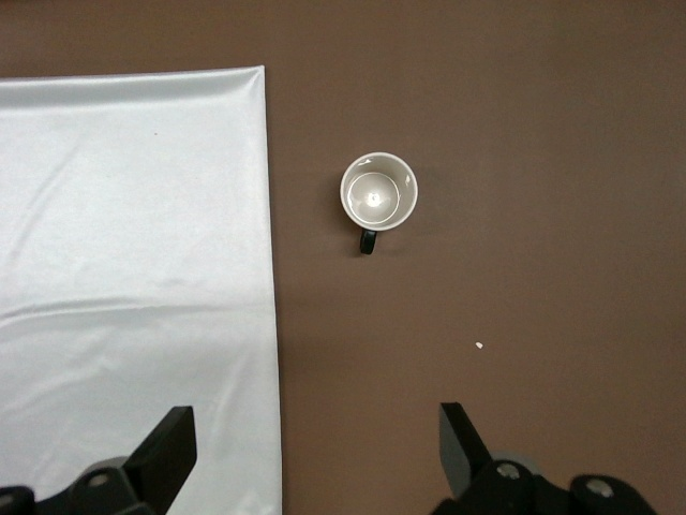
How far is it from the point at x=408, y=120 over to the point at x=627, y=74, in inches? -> 12
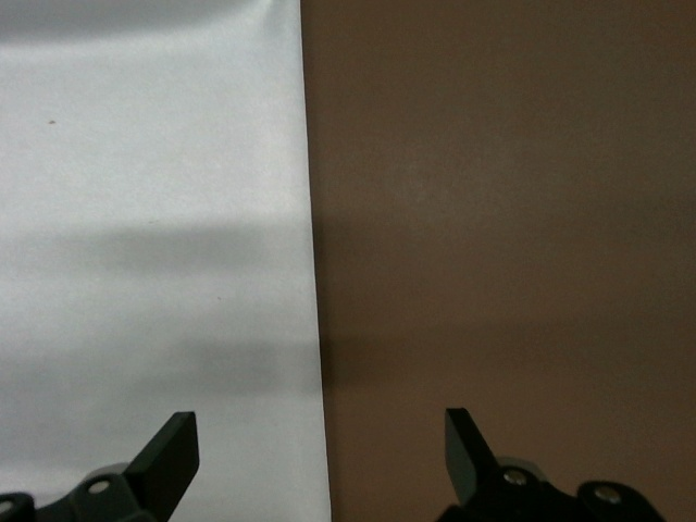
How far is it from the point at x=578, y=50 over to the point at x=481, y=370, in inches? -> 8
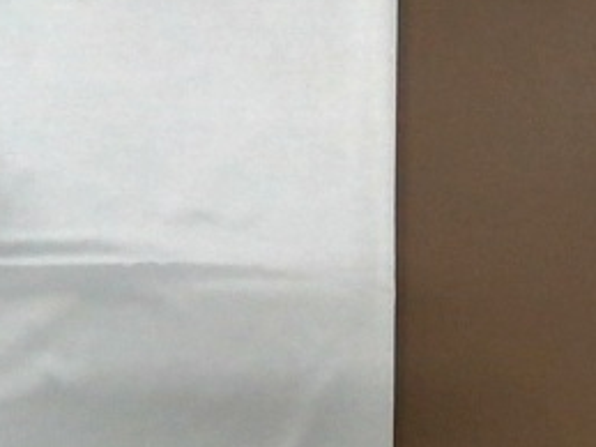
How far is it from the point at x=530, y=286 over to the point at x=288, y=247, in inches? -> 7
